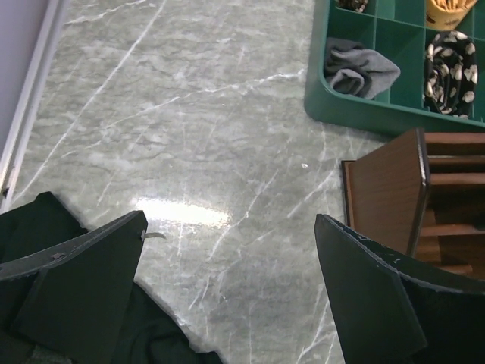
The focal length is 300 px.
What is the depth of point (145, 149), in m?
0.349
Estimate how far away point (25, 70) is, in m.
0.376
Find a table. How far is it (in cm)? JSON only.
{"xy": [190, 114], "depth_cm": 36.2}
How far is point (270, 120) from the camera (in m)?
0.371
